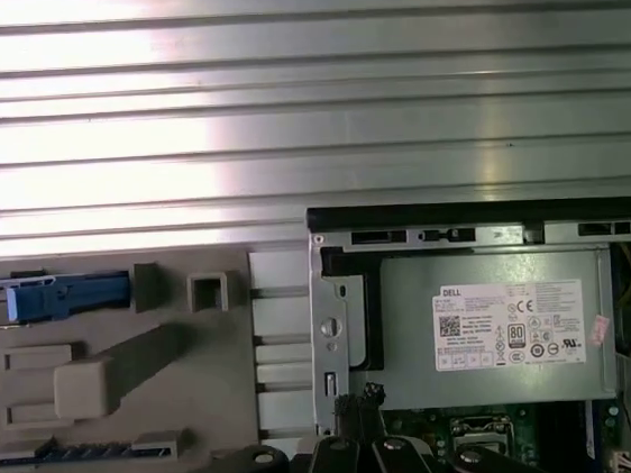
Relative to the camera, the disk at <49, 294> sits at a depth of 23.8cm.
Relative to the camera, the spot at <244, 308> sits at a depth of 37.1cm.
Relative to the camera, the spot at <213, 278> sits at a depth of 33.5cm.
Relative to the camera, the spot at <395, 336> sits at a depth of 21.9cm.
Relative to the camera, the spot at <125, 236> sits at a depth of 37.9cm.
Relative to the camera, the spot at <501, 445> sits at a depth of 35.0cm.
